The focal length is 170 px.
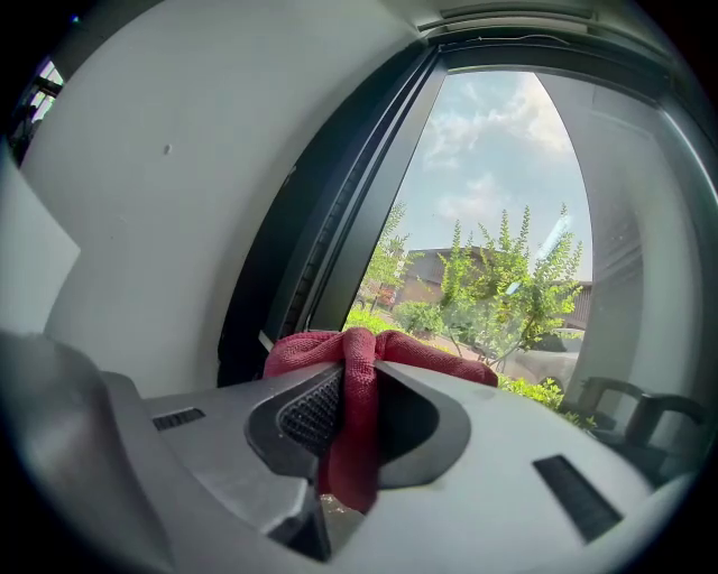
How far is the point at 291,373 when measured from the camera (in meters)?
0.08

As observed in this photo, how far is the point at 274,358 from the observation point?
0.11 metres

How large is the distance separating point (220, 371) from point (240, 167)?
20.1cm

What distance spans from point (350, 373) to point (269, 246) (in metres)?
0.14

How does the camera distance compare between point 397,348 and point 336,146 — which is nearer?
point 397,348

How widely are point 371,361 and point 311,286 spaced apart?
3.61 inches

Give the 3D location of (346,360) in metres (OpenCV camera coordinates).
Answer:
(-0.009, 0.047, 0.097)

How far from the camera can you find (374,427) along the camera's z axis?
7.9cm

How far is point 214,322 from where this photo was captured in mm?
127

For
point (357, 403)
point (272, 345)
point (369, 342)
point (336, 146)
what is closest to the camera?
point (357, 403)

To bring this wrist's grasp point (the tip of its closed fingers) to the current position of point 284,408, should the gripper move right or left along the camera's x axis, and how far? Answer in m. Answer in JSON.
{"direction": "left", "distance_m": 0.021}

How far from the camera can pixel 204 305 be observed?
11.9 cm

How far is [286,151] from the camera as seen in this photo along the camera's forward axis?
13.4 cm

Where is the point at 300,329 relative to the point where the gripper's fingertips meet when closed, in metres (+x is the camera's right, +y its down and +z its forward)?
(-0.053, -0.008, 0.050)

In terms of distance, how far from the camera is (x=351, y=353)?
9.7 cm

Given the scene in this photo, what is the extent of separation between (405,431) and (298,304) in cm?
12.8

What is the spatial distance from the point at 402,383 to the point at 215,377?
7.58 inches

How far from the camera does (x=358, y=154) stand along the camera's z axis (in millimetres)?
149

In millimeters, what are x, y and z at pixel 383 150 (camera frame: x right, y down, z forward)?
(26, -163, 177)

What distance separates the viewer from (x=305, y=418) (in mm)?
62

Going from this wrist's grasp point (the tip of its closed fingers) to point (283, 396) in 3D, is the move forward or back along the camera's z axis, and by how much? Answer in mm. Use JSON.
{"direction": "back", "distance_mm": 49}

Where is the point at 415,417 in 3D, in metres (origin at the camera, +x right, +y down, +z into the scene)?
(0.024, 0.061, 0.063)

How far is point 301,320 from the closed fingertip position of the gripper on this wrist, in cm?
7.2

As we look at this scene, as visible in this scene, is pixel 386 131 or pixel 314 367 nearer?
pixel 314 367

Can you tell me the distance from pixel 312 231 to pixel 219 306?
0.11 metres

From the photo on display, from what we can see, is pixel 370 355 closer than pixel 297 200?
Yes

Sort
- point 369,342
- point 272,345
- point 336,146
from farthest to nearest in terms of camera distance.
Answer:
1. point 336,146
2. point 272,345
3. point 369,342
